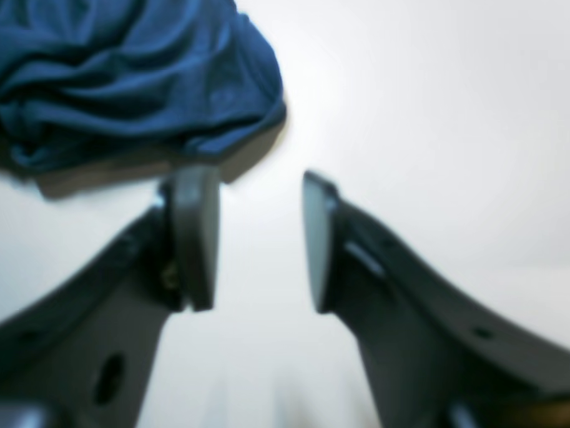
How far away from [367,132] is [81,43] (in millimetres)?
209

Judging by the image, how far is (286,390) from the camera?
23.4 cm

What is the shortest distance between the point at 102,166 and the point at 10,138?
0.245ft

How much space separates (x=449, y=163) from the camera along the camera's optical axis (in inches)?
10.42

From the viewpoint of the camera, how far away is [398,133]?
0.880 ft

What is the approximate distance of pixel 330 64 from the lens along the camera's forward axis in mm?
277

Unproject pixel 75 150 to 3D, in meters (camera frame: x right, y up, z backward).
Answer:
(-0.161, 0.048, -0.250)

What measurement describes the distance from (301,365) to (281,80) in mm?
204

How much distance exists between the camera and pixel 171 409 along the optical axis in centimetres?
23.0

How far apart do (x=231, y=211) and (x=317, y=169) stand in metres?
0.072

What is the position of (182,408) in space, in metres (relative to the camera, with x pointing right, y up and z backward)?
(-0.071, -0.134, -0.230)

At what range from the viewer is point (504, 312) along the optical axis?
0.246 meters

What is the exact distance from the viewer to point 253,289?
0.245 metres

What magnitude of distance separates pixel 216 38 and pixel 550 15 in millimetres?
269

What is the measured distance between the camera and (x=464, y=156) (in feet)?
0.872

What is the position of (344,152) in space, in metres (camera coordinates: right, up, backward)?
(0.044, 0.046, -0.264)

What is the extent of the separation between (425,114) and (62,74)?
260mm

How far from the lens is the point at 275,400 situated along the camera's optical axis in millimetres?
233
